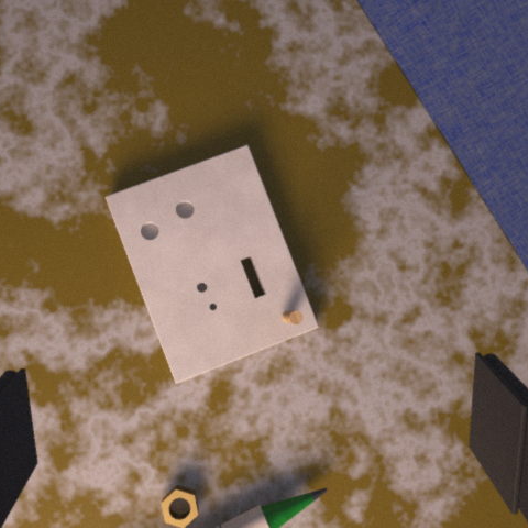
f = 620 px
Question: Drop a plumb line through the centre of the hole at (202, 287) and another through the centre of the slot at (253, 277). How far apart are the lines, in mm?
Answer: 31 mm.

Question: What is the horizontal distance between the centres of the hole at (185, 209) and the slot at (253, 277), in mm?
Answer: 56 mm.

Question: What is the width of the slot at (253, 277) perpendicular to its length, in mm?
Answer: 7 mm.

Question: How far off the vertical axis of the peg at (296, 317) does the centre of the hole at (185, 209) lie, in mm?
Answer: 87 mm.

